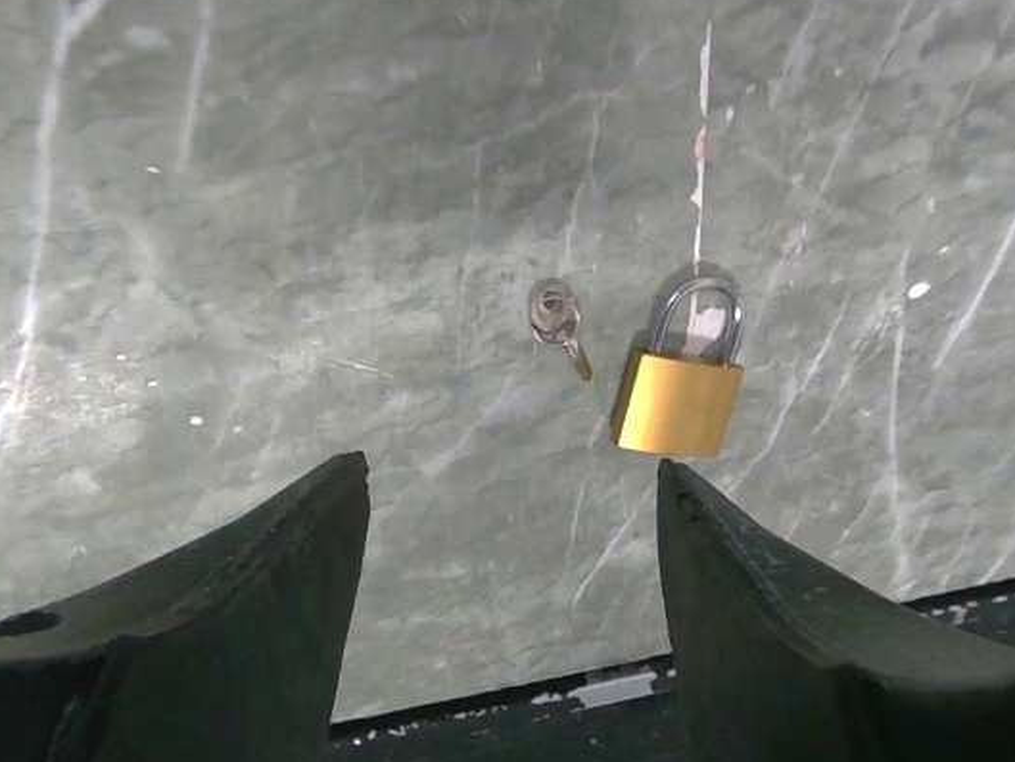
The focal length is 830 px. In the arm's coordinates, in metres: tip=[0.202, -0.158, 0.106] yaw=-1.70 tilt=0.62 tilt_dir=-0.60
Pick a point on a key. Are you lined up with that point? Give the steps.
Key: at (555, 309)
Going straight down, the gripper lands at: (419, 329)
Offset right in the image: about 0.040 m
Offset up in the image: about 0.003 m
Image right, in the arm's axes = (cos(yaw), sin(yaw)) = (cos(-1.70), sin(-1.70)) = (-0.129, -0.992)
Image up, in the arm's axes = (-sin(yaw), cos(yaw)) = (0.992, -0.129)
Move = offset right * image right + offset up * image up = 0.040 * (-0.129, -0.992) + 0.003 * (0.992, -0.129) = (-0.002, -0.040) m
Goal = tip + move = (0.202, -0.158) + (-0.002, -0.040) = (0.200, -0.198) m
Length of the move = sqrt((-0.002)^2 + (-0.040)^2) = 0.040 m
Lined up (within 0.02 m)? 0.040 >= 0.02, so no
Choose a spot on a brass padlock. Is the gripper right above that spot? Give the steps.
Brass padlock: at (680, 390)
Going straight down, the gripper lands at: (419, 329)
Offset right in the image: about 0.076 m
Offset up in the image: about -0.021 m
Image right, in the arm's axes = (cos(yaw), sin(yaw)) = (cos(-1.70), sin(-1.70)) = (-0.129, -0.992)
Image up, in the arm's axes = (-sin(yaw), cos(yaw)) = (0.992, -0.129)
Move = offset right * image right + offset up * image up = 0.076 * (-0.129, -0.992) + (-0.021) * (0.992, -0.129) = (-0.031, -0.073) m
Goal = tip + move = (0.202, -0.158) + (-0.031, -0.073) = (0.171, -0.231) m
Length of the move = sqrt((-0.031)^2 + (-0.073)^2) = 0.079 m
Lined up (within 0.02 m)? 0.079 >= 0.02, so no
